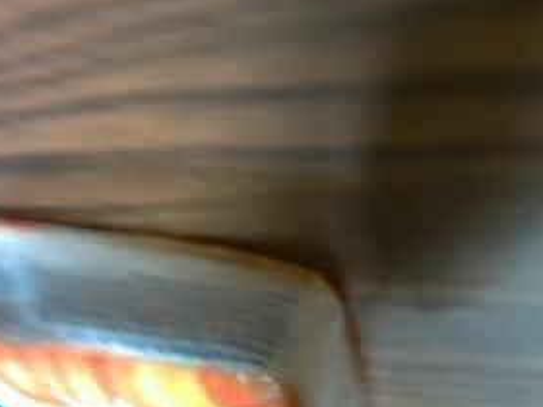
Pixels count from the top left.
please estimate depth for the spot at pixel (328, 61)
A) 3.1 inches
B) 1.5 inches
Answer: A
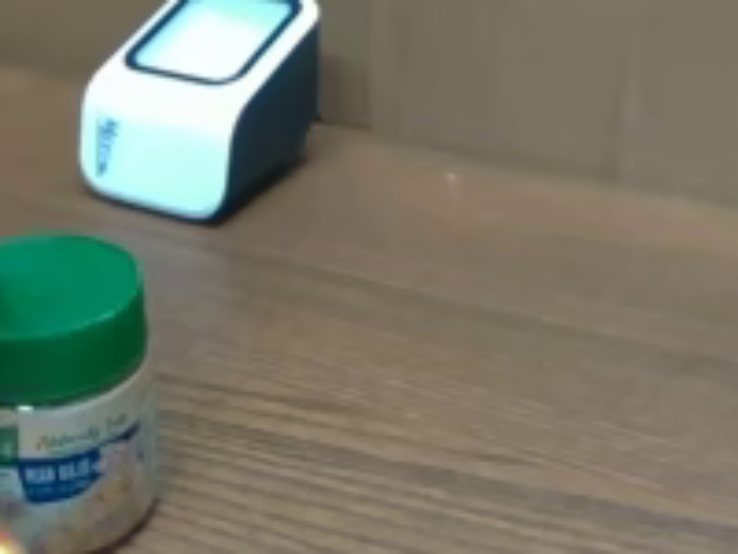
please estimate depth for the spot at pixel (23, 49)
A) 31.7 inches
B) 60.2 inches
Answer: A
